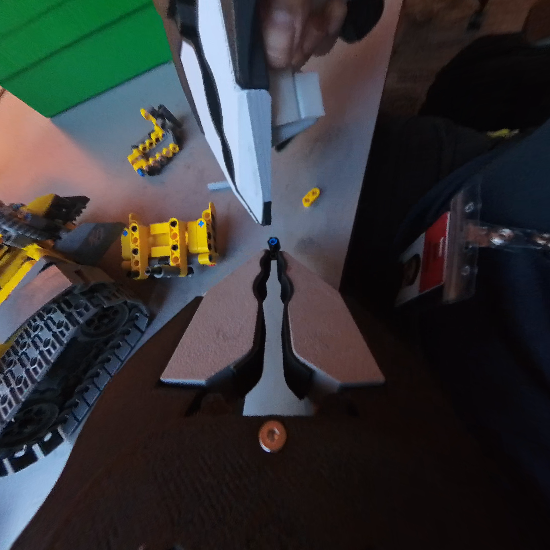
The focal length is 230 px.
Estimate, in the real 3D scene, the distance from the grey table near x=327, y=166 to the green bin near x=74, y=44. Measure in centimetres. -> 32 cm
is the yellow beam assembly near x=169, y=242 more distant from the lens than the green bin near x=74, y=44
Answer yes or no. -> No
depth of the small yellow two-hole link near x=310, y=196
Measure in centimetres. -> 17 cm
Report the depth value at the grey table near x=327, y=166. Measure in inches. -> 7 in
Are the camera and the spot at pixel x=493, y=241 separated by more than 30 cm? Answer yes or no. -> No
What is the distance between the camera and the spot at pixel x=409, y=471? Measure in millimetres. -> 45 mm
